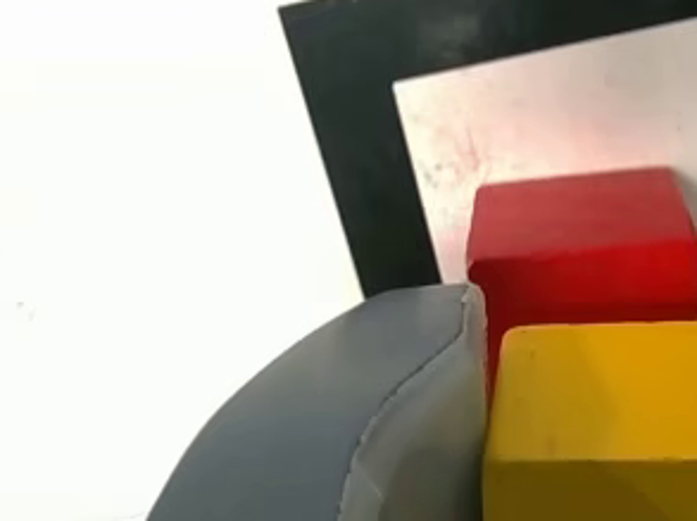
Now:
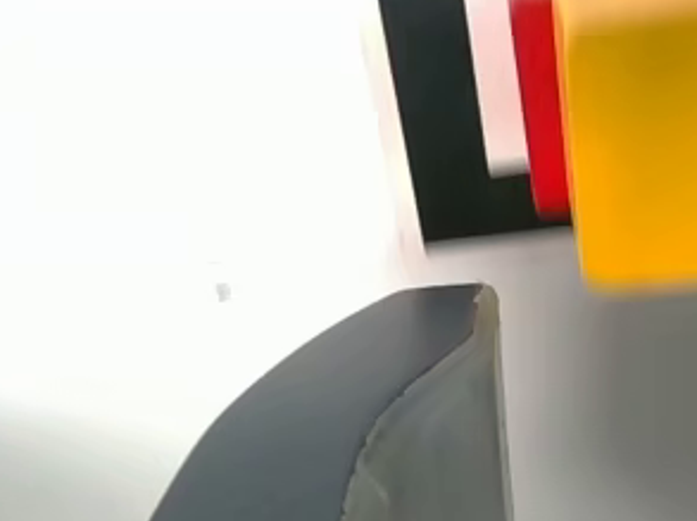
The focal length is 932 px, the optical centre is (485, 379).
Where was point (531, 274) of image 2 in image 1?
hidden
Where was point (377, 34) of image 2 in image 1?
[348, 270]
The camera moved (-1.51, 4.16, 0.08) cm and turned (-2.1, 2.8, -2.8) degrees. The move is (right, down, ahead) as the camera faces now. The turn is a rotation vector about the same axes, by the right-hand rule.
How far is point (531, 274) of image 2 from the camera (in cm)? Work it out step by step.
In image 1: hidden, so can't triangulate
Depth by eye ≈ 23.0 cm
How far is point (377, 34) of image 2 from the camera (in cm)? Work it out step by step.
In image 1: (348, 270)
Lens distortion: small
Without the rotation = (348, 270) rotated by (2.1, -2.8, 2.8) degrees = (307, 226)
Parallax in y = 226 - 34 = 192 px
Pixels from centre = 226 - 379 = -153 px
Depth = (focal length · move down - pixels from centre · move ahead) / parallax = (932 · 4.16 - (-153) · 0.08) / 192 = (3877.12 - (-12.24)) / 192 = 3889.36 / 192 = 20.3 cm
